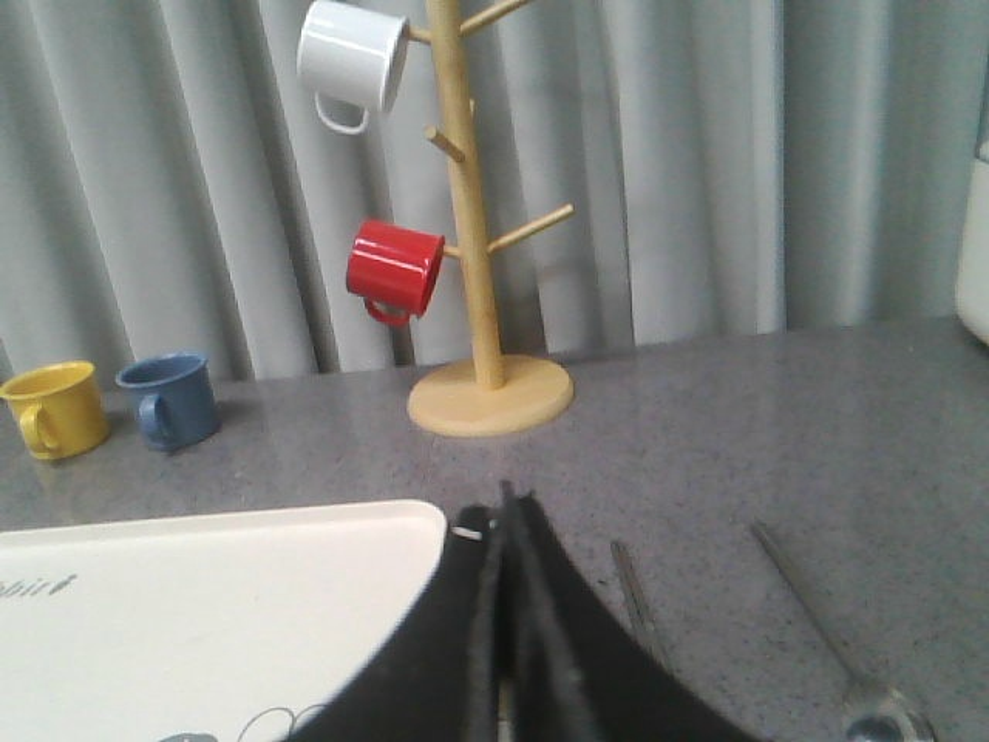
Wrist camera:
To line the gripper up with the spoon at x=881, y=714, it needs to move 16.6cm right.
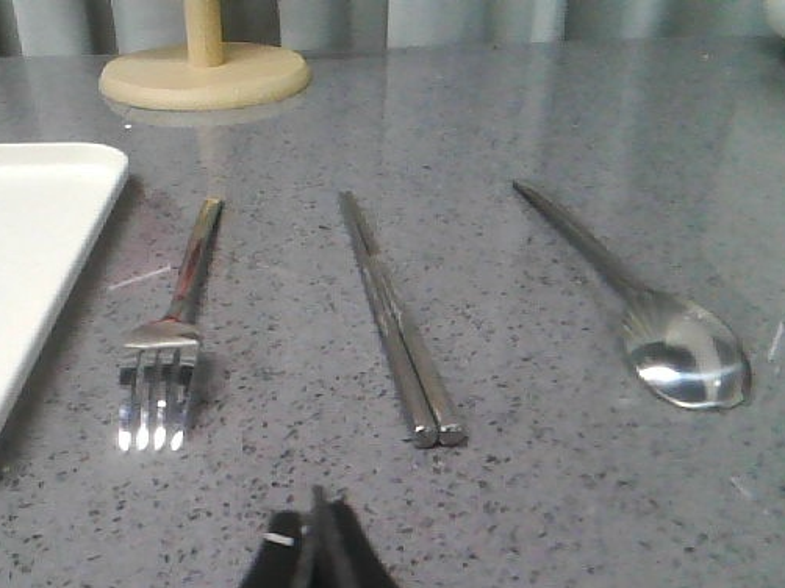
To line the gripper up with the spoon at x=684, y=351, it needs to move 11.7cm right.
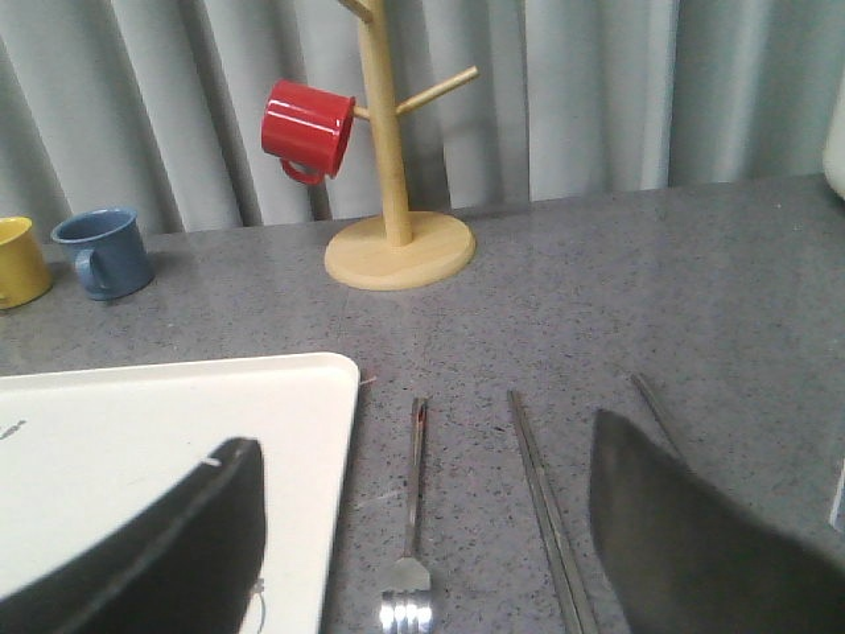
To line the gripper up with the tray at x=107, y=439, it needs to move 21.6cm left.
